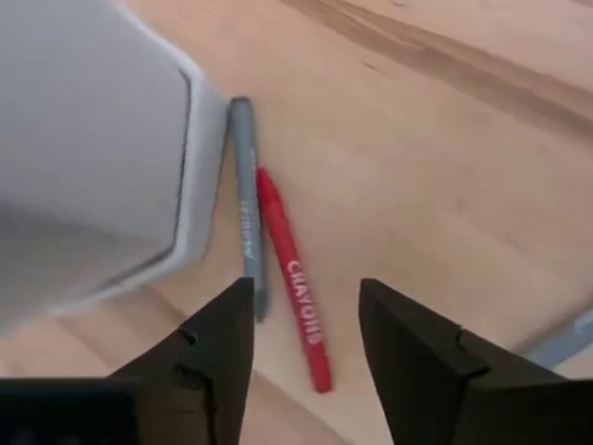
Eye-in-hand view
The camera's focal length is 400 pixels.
How much depth separates the spot at pixel (556, 183) from the spot at pixel (24, 335)? Answer: The gap is 6.9 cm.
What's the camera depth reading for the spot at pixel (370, 145)? Answer: I'd say 14.5 cm.
please estimate depth for the spot at pixel (496, 58) Answer: I'd estimate 13.3 cm.
Give an estimate of the distance between the spot at pixel (414, 29) and the spot at pixel (370, 145). Answer: Roughly 4.2 cm.
For this image, determine the depth of the spot at pixel (444, 261). Answer: I'd say 13.9 cm.
how far is the spot at pixel (496, 58) from the spot at pixel (556, 183) in real life Answer: Around 4.4 cm.
Along the viewing direction, how far away is the spot at pixel (414, 29)? Answer: The depth is 14.0 cm.
How far off is the spot at pixel (393, 47) from whoever took this picture? Answer: The depth is 14.2 cm.
